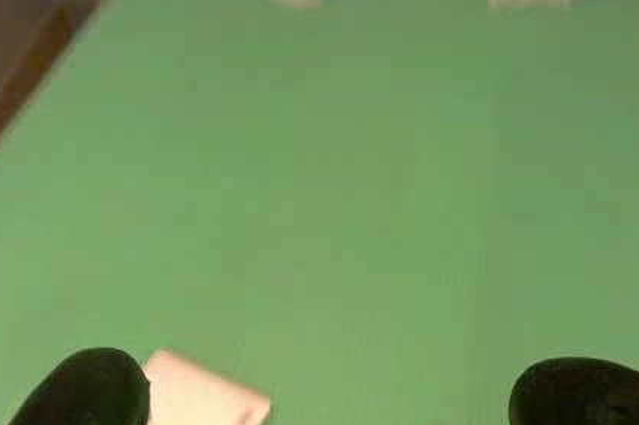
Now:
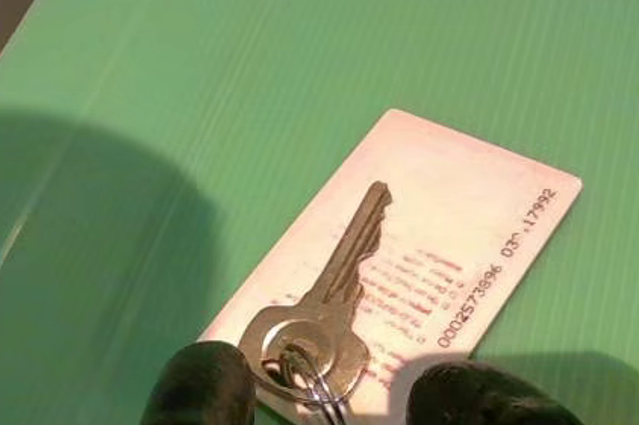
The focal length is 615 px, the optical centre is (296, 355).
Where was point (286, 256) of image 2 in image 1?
out of view
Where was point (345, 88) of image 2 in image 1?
[132, 335]
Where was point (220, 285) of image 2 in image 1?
out of view
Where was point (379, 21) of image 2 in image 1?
[158, 286]
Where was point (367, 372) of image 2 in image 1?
out of view
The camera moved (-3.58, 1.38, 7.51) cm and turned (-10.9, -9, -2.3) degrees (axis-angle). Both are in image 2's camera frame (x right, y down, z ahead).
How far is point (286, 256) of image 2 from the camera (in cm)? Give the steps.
In image 1: out of view, so can't triangulate
Estimated depth ≈ 13.2 cm
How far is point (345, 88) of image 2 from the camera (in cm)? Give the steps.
In image 1: (132, 335)
Lens distortion: small
Without the rotation = (132, 335) rotated by (10.9, 9, 2.3) degrees = (233, 213)
Disparity in y = 213 − 88 = 125 px
Pixels from centre = 213 − 355 = -142 px
Depth = (focal length × move down − pixels from centre × move ahead) / disparity = (615 × 1.38 − (-142) × 7.51) / 125 = (848.7 − (-1066.42)) / 125 = 1915.12 / 125 = 15.3 cm
